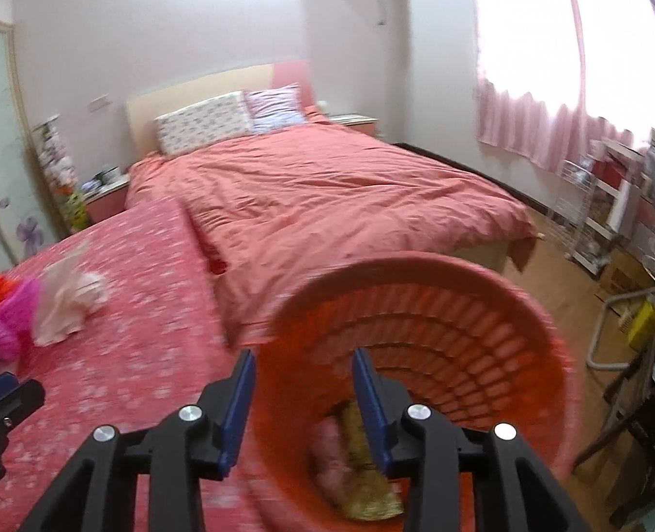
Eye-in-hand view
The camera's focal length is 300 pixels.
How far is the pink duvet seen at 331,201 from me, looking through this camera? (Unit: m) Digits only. 0.969
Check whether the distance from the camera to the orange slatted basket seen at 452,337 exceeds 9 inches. yes
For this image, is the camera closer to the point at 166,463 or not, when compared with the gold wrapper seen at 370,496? yes
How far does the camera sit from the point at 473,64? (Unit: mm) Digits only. 1883
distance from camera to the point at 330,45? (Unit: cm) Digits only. 218.5
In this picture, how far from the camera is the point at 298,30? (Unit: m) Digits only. 1.986
